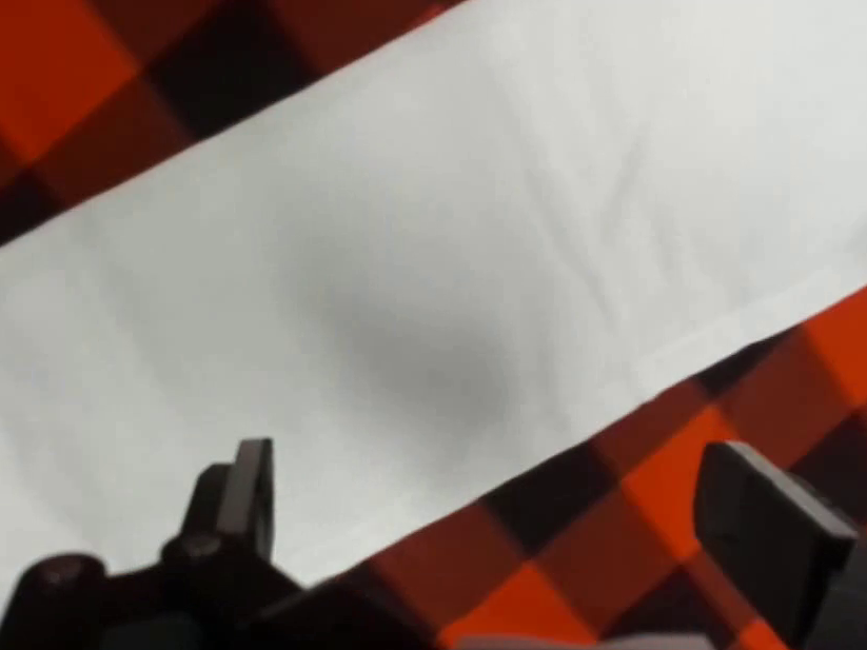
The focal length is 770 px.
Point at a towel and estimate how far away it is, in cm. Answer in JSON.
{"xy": [251, 284], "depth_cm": 23.7}
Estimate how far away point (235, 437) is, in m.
0.245
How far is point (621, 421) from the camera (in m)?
0.264
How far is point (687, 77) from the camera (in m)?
0.243
